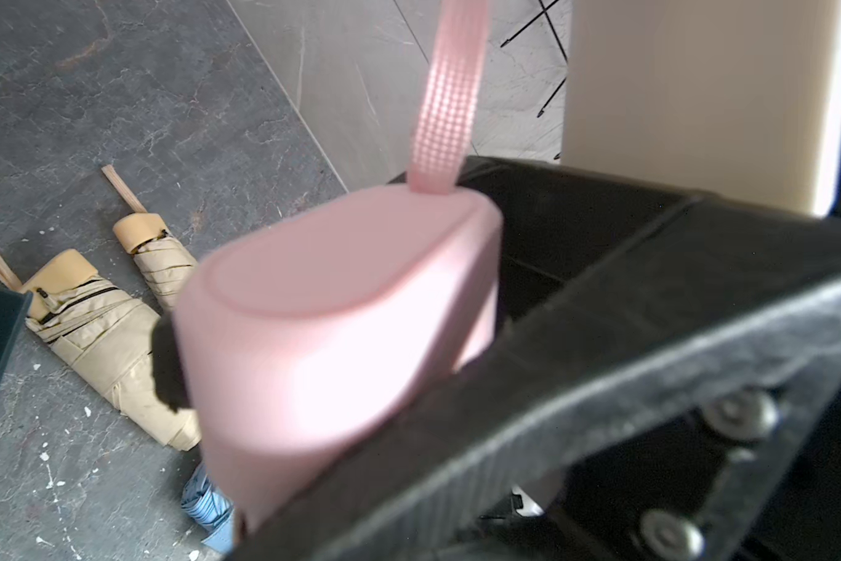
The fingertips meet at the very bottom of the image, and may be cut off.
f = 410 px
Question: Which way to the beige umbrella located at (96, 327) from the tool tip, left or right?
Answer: left

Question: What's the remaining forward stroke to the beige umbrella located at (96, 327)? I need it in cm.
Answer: 19.7

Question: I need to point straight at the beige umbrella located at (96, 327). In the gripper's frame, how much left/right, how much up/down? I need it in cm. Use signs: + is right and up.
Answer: -19.4, -5.6

